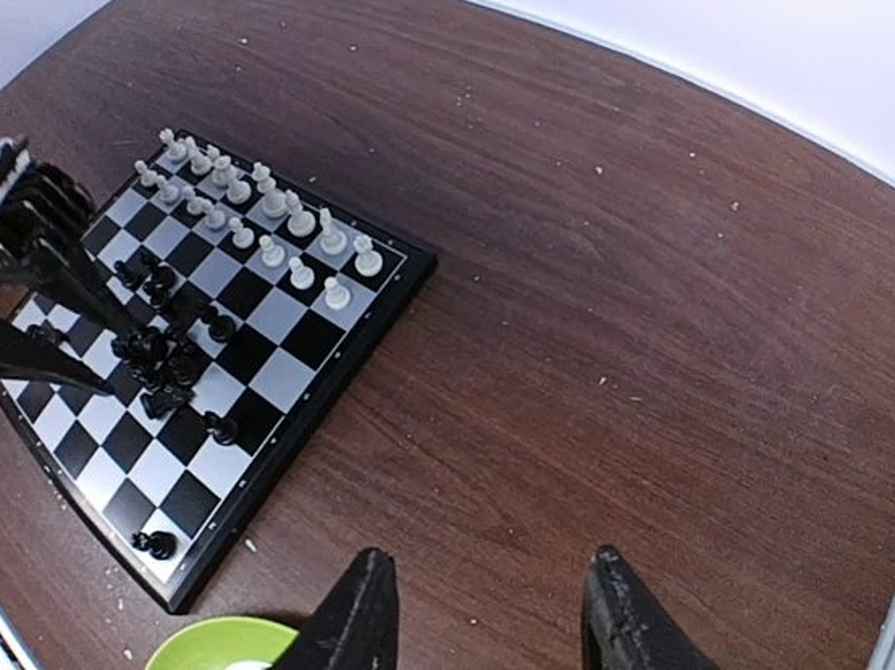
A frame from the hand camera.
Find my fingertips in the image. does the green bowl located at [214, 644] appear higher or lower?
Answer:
Lower.
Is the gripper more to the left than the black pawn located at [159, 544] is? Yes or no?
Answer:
No.
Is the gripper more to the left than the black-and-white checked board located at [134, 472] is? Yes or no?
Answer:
No.
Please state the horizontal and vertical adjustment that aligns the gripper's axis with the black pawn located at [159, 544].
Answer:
Left 182 millimeters and down 150 millimeters.
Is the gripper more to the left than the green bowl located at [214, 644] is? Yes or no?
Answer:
No.
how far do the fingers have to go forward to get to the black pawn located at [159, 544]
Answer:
104 millimeters.
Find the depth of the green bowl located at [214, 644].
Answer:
232 millimeters.
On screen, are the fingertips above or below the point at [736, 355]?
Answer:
Below.
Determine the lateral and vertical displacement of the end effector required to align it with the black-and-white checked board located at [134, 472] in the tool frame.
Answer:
Left 213 millimeters and down 133 millimeters.
